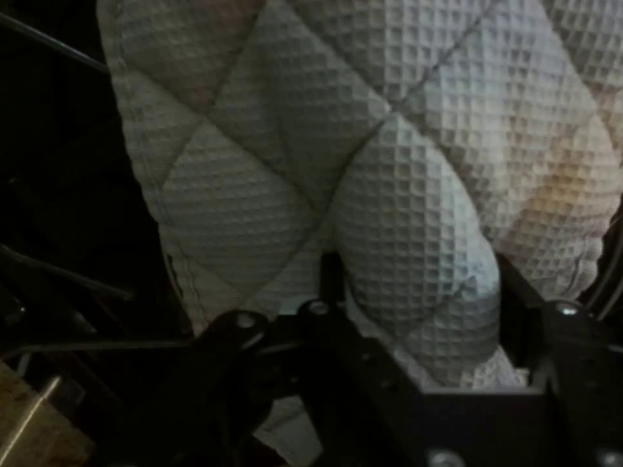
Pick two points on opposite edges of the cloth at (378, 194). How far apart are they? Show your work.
Actual size ≈ 15.6 cm
Edges: (144, 194), (620, 194)
Apparent size = 620 - 144 = 476 px
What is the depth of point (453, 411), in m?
0.090
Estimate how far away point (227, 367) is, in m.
0.100
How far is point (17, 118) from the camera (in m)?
0.214
